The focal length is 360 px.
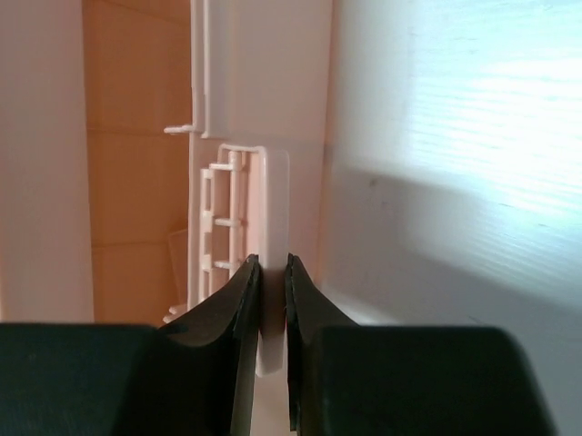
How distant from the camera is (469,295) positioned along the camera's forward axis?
0.179m

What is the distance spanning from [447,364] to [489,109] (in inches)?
6.53

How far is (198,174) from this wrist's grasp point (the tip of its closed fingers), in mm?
55

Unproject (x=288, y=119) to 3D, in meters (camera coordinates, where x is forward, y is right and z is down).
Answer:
(0.208, -0.002, -0.061)

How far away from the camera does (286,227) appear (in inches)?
5.29

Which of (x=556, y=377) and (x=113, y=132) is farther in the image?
(x=113, y=132)

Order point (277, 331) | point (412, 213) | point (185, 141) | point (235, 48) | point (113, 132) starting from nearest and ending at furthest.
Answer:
1. point (277, 331)
2. point (235, 48)
3. point (412, 213)
4. point (113, 132)
5. point (185, 141)

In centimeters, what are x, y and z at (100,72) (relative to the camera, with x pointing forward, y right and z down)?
(24.4, -13.2, -10.5)

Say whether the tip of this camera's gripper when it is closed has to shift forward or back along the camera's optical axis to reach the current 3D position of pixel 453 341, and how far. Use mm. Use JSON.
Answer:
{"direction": "back", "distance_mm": 117}

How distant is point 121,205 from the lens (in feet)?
0.938

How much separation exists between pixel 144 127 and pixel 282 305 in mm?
217

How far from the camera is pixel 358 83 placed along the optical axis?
21.2cm

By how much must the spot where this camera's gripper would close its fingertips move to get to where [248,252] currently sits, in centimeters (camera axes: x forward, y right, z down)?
(0.2, -1.2, -0.4)

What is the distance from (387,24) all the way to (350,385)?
0.211 meters

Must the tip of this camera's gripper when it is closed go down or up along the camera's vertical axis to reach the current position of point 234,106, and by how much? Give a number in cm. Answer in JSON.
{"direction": "up", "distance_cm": 7.3}

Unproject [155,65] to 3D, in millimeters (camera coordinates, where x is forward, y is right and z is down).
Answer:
(274, -106, -123)

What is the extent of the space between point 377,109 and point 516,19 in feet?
0.244

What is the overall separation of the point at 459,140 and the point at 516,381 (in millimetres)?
166

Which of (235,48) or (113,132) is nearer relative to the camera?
(235,48)

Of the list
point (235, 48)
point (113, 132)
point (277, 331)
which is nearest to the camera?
point (277, 331)

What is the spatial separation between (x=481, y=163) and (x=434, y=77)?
50 mm

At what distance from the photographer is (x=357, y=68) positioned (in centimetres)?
21.1

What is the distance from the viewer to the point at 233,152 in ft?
0.506

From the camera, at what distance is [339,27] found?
218 millimetres

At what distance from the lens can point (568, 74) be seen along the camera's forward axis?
0.141 meters

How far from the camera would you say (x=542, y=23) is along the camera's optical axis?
0.477 feet

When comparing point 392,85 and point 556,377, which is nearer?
point 556,377
